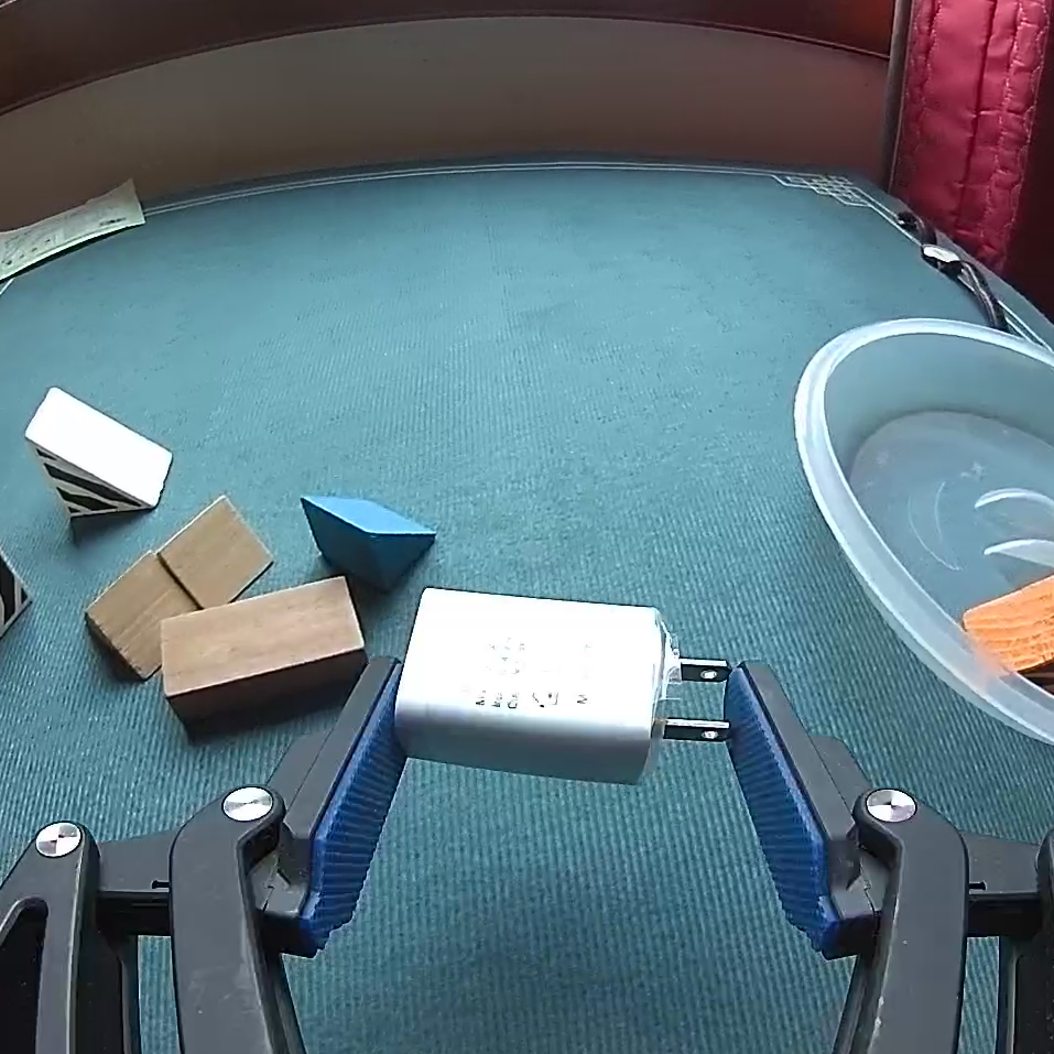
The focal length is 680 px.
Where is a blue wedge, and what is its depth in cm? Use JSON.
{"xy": [367, 536], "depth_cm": 18.5}
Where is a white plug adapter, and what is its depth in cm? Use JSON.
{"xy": [531, 701], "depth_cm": 10.4}
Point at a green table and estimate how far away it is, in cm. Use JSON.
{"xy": [564, 363], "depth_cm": 29.3}
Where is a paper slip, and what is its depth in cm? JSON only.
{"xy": [63, 232], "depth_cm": 40.1}
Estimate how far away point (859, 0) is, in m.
0.479
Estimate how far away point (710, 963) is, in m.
0.128
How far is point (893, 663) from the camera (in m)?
0.189
